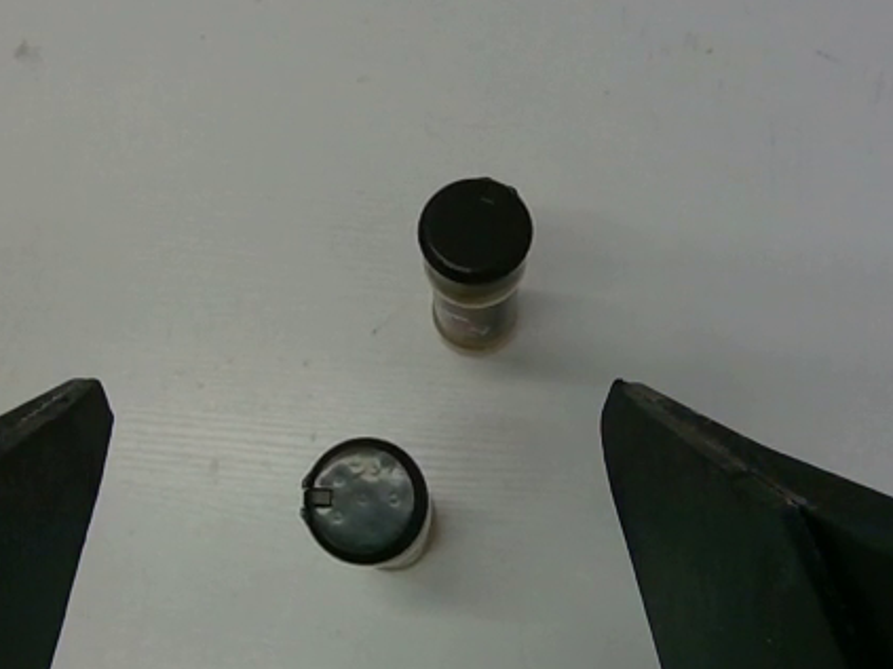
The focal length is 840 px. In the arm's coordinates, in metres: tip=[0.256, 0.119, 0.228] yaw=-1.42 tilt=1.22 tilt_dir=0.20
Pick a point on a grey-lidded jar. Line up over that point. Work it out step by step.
Grey-lidded jar: at (370, 503)
Spot straight below the gripper: (410, 486)
Error right in the image: about -0.013 m
Error up in the image: about -0.006 m
Image right, in the arm's axes = (cos(yaw), sin(yaw)) = (cos(-1.42), sin(-1.42)) = (0.150, -0.989)
Image up, in the arm's axes = (-sin(yaw), cos(yaw)) = (0.989, 0.150)
Move = error right * image right + error up * image up = -0.013 * (0.150, -0.989) + (-0.006) * (0.989, 0.150) = (-0.008, 0.012) m
Target = tip + move = (0.256, 0.119) + (-0.008, 0.012) = (0.248, 0.131) m
Length of the move = sqrt((-0.008)^2 + 0.012^2) = 0.014 m
Lined up before moving (within 0.02 m)? 0.014 < 0.02, so yes
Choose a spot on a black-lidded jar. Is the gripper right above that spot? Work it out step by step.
Black-lidded jar: at (476, 260)
Spot straight below the gripper: (410, 486)
Error right in the image: about 0.024 m
Error up in the image: about 0.076 m
Image right, in the arm's axes = (cos(yaw), sin(yaw)) = (cos(-1.42), sin(-1.42)) = (0.150, -0.989)
Image up, in the arm's axes = (-sin(yaw), cos(yaw)) = (0.989, 0.150)
Move = error right * image right + error up * image up = 0.024 * (0.150, -0.989) + 0.076 * (0.989, 0.150) = (0.079, -0.012) m
Target = tip + move = (0.256, 0.119) + (0.079, -0.012) = (0.335, 0.107) m
Length of the move = sqrt(0.079^2 + (-0.012)^2) = 0.080 m
Lined up (within 0.02 m)? 0.080 >= 0.02, so no
